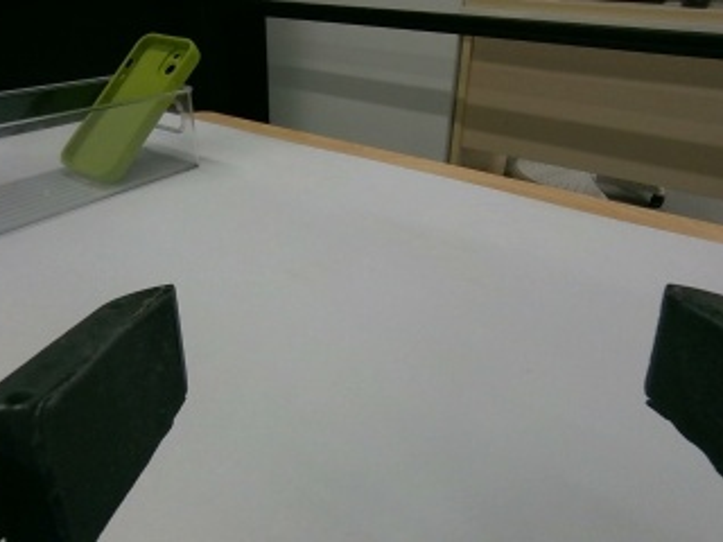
Q1. What's the length of the vector from pixel x=96, y=459 to the phone case at x=129, y=107?
Options: 40.0 centimeters | 85.5 centimeters
A1. 40.0 centimeters

Q2. Camera distance of the phone case at x=129, y=107?
Options: 20.9 centimeters | 76.9 centimeters | 40.1 centimeters
A2. 40.1 centimeters

Q3. How distant is pixel x=371, y=73 from pixel x=254, y=312?
Options: 313.7 centimeters | 144.1 centimeters
A3. 144.1 centimeters

Q4. What is the depth value of pixel x=96, y=459?
Options: 3.6 centimeters | 1.0 centimeters | 1.9 centimeters | 6.7 centimeters
A4. 6.7 centimeters

